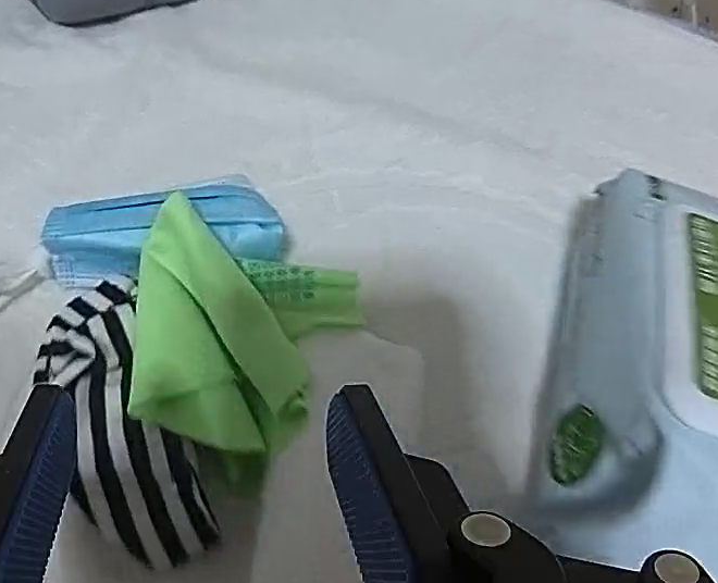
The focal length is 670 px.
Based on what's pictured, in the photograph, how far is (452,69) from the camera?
1.144 ft

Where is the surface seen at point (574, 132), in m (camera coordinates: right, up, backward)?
(0.113, 0.077, -0.324)

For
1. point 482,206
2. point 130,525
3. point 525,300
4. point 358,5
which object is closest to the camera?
point 130,525

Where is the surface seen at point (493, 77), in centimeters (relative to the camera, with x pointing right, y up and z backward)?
(7.7, 11.3, -34.8)

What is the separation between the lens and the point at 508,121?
0.324m

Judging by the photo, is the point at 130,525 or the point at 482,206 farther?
the point at 482,206

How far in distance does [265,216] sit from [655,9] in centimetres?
56.0

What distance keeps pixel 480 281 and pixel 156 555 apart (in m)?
0.154

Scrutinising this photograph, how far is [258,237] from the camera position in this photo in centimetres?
22.4

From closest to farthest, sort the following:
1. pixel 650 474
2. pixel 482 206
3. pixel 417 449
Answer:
pixel 650 474, pixel 417 449, pixel 482 206

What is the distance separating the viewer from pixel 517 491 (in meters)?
0.205

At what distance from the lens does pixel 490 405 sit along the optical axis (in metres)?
0.225

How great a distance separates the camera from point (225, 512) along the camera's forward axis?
0.191 m

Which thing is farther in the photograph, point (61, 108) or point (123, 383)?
point (61, 108)

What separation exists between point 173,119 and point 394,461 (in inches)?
9.78

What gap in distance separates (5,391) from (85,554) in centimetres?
6.8

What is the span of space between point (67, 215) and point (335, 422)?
14.8 centimetres

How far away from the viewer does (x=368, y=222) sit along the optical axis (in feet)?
0.892

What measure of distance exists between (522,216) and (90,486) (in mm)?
201

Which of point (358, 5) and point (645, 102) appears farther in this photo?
point (358, 5)

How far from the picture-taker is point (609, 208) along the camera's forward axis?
0.228 meters

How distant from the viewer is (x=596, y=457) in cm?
17.1

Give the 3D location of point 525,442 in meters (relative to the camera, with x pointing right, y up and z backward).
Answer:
(0.057, -0.050, -0.217)
